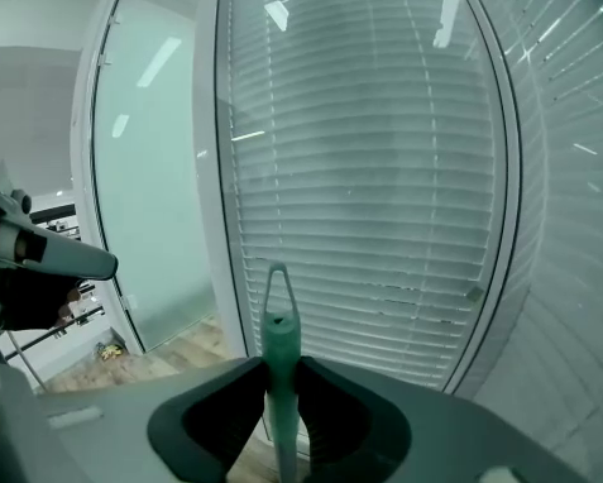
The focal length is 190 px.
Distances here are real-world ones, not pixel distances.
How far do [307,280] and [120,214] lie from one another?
3.557 ft

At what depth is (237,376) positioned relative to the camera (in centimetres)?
6.8

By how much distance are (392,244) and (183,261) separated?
4.165 feet

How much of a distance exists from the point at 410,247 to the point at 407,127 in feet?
0.49

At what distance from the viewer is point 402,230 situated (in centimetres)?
23.4

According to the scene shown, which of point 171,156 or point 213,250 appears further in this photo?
point 171,156

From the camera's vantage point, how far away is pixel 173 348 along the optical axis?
3.045 ft

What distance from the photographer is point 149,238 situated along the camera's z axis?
917mm

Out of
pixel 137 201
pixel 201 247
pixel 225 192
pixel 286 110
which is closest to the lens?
pixel 286 110

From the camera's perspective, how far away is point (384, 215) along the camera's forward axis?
0.786ft

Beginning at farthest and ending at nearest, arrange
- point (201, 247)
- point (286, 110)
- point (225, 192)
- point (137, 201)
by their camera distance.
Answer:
point (201, 247)
point (137, 201)
point (225, 192)
point (286, 110)

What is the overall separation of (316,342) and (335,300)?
0.10m

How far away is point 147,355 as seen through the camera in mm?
823

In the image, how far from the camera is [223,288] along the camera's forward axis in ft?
1.10

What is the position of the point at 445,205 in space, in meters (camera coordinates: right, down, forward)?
(0.177, -0.048, 0.209)

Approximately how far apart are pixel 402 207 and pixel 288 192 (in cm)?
15.6

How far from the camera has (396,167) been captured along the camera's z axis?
22.4 cm

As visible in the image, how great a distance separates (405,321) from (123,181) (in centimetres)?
128.8

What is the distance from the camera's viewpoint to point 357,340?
283mm

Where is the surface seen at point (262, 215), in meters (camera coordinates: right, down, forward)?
(-0.062, -0.042, 0.303)

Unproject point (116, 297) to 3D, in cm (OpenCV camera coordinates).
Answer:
(-99.8, 27.6, 73.5)

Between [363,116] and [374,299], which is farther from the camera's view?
[374,299]

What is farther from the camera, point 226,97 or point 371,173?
point 226,97
